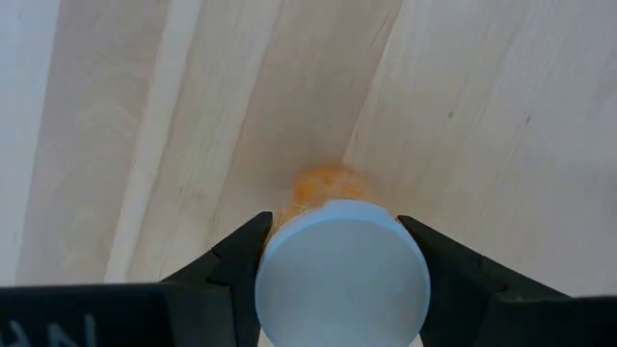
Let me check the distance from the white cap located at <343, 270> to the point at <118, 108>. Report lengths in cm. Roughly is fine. 13 centimeters
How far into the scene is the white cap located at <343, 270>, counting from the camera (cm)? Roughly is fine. 8 centimeters
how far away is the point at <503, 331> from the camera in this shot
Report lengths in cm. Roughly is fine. 5 centimeters
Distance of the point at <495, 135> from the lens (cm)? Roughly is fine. 13 centimeters
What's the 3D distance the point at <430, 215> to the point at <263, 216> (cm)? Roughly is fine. 8 centimeters
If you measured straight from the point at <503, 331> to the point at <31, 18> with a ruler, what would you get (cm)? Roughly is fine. 20 centimeters
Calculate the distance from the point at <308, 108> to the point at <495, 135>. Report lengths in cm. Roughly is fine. 8 centimeters
